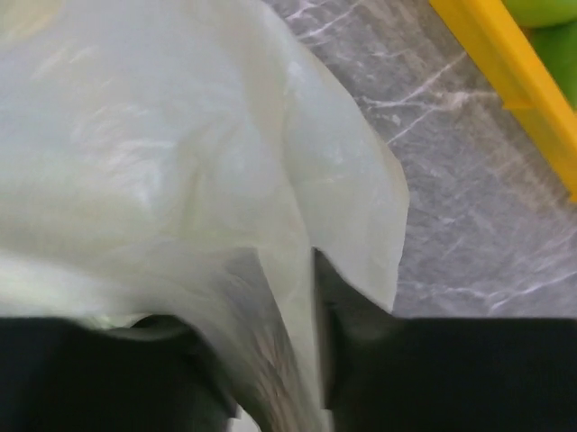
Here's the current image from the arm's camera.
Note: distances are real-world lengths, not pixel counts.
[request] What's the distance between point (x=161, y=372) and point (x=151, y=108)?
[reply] approx. 20.5 centimeters
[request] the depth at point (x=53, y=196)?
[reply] approx. 21.4 centimeters
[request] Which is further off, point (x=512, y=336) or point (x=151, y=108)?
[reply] point (x=151, y=108)
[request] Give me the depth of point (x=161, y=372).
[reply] approx. 5.0 centimeters
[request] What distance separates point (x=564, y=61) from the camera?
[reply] approx. 25.2 centimeters
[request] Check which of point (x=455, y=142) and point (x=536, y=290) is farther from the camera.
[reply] point (x=536, y=290)
